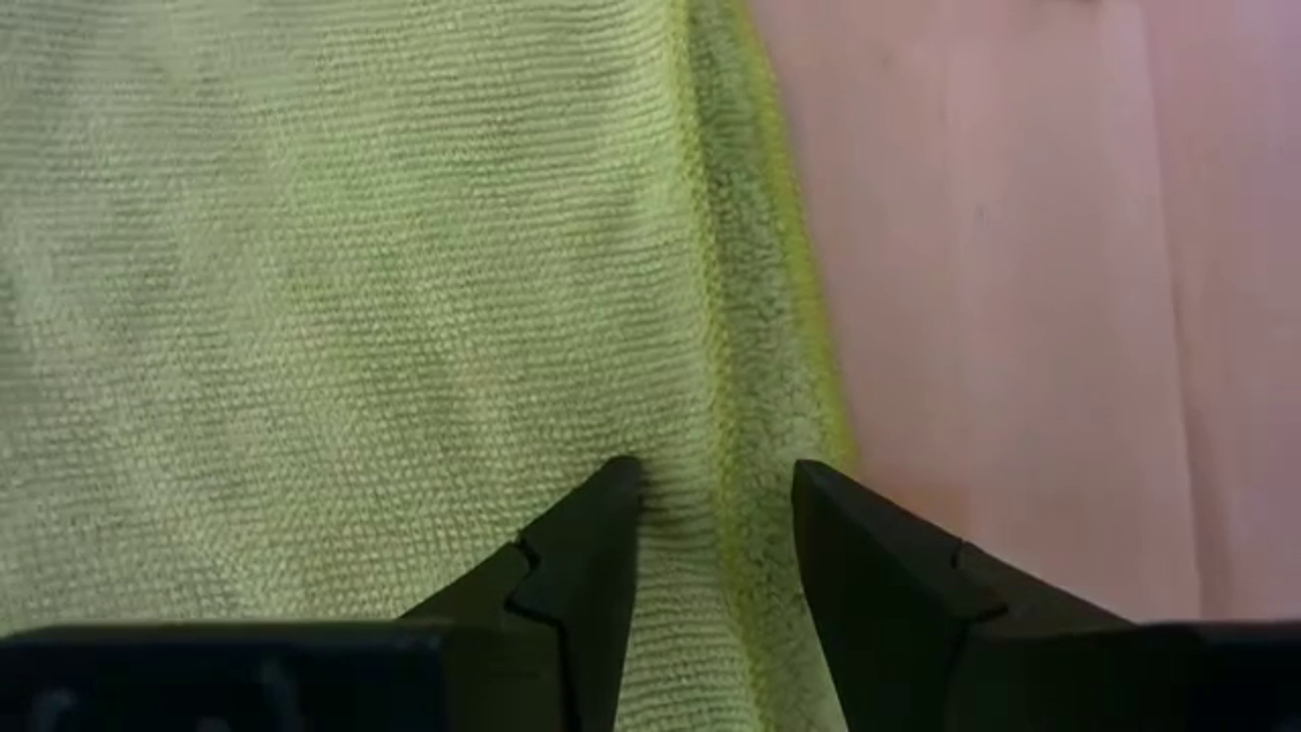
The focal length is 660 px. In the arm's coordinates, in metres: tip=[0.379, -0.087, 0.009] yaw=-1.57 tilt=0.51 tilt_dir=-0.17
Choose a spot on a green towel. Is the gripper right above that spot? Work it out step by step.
Green towel: at (409, 271)
Going straight down, the gripper lands at: (717, 487)
Error right in the picture ~ -0.051 m
Error up in the picture ~ 0.035 m
Picture right, in the arm's axes = (cos(yaw), sin(yaw)) = (cos(-1.57), sin(-1.57)) = (0.001, -1.000)
Picture up, in the arm's axes = (-sin(yaw), cos(yaw)) = (1.000, 0.001)
Move = error right * picture right + error up * picture up = -0.051 * (0.001, -1.000) + 0.035 * (1.000, 0.001) = (0.035, 0.051) m
Goal = tip + move = (0.379, -0.087) + (0.035, 0.051) = (0.414, -0.036) m
Length of the move = sqrt(0.035**2 + 0.051**2) = 0.062 m
Lined up (within 0.02 m)? 0.062 >= 0.02, so no
